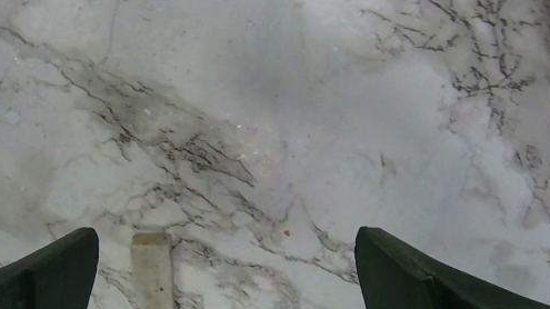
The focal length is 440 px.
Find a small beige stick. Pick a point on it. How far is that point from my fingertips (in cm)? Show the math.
Where the fingertips would meet: pixel (226, 233), depth ~ 14.9 cm
Small beige stick: pixel (152, 276), depth ~ 23.0 cm
Forward = object depth - fingertip depth = 23.0 - 14.9 = 8.1 cm
Right of the fingertips ~ -4.2 cm
Down from the fingertips ~ 3.2 cm
Total distance = sqrt(forward**2 + right**2 + down**2) = sqrt(8.1**2 + (-4.2)**2 + 3.2**2) = 9.7 cm
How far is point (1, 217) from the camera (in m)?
0.226
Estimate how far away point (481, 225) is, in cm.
23.4
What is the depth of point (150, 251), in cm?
22.3
